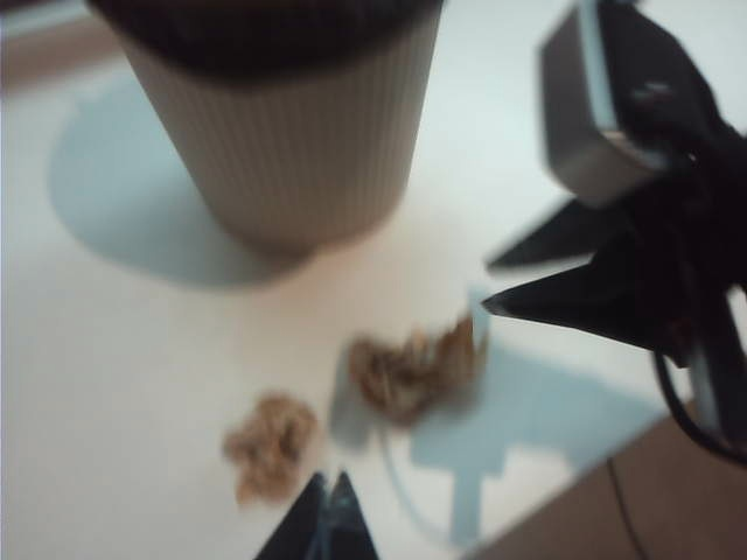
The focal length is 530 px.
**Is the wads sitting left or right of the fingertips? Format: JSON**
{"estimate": "left"}

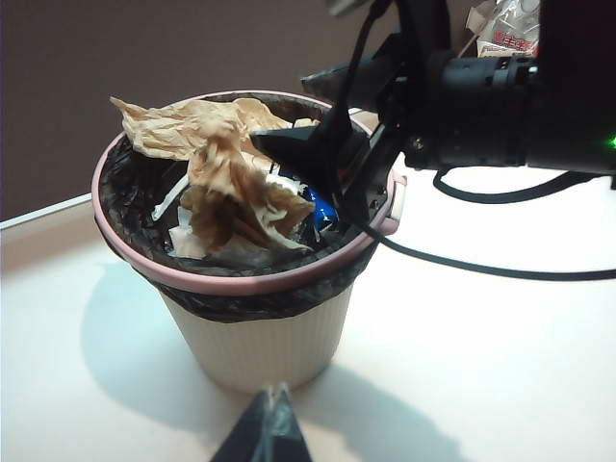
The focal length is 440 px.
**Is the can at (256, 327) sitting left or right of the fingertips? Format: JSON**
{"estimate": "left"}

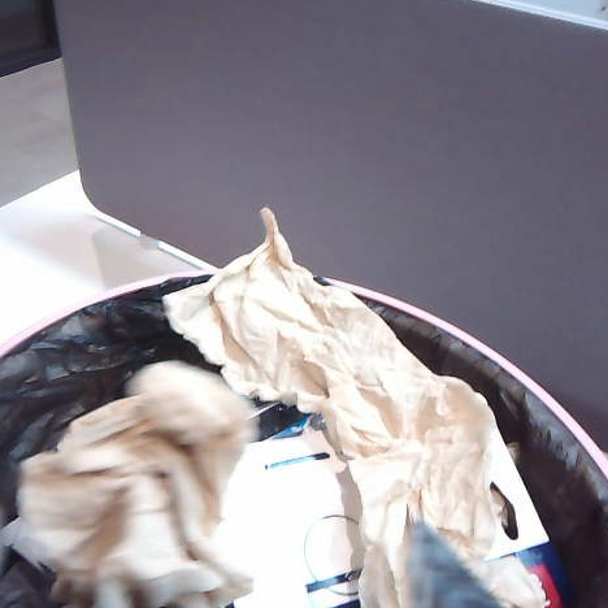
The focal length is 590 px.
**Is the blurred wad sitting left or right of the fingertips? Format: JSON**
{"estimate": "left"}

